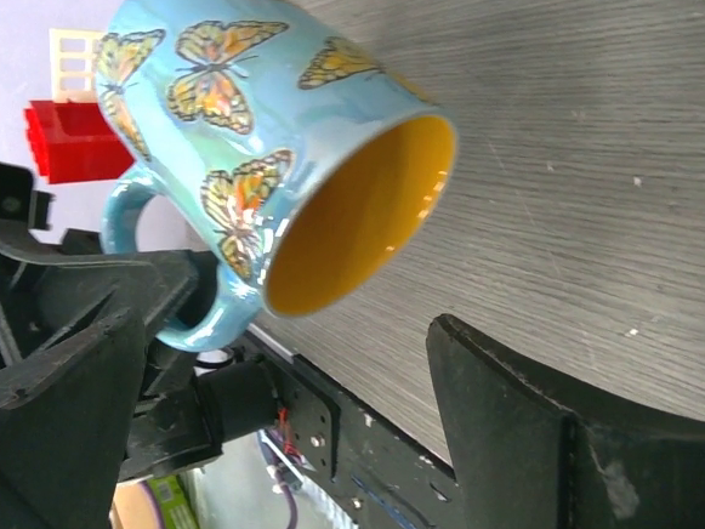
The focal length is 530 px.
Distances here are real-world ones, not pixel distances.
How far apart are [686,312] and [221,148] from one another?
0.166 m

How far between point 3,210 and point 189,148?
165 millimetres

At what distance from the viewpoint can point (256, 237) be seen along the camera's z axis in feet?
0.476

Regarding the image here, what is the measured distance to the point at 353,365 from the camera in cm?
37.3

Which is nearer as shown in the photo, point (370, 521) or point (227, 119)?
point (227, 119)

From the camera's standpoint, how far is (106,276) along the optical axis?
0.190 m

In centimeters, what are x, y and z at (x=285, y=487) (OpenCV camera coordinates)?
(-6.5, 21.3, 49.8)

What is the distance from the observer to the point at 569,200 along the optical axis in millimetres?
219

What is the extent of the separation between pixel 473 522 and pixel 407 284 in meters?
0.195

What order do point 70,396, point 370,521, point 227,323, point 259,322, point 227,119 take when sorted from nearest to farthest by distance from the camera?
point 70,396, point 227,119, point 227,323, point 370,521, point 259,322

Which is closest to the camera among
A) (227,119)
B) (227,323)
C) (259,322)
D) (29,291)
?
(227,119)

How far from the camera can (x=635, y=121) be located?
0.194 meters

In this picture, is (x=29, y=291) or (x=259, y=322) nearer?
(x=29, y=291)

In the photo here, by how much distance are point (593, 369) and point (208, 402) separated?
0.978ft

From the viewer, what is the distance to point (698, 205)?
184mm

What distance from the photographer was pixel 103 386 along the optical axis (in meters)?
0.112

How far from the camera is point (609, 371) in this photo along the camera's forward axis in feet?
0.720

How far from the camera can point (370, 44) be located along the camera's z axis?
295 mm

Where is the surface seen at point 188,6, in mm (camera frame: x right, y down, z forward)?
(-54, -84, 166)

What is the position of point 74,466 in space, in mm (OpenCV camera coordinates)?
(-54, 40, 97)

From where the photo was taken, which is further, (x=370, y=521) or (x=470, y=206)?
(x=370, y=521)

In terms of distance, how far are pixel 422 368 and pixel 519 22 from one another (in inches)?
7.31

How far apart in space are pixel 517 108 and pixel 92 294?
0.190 metres
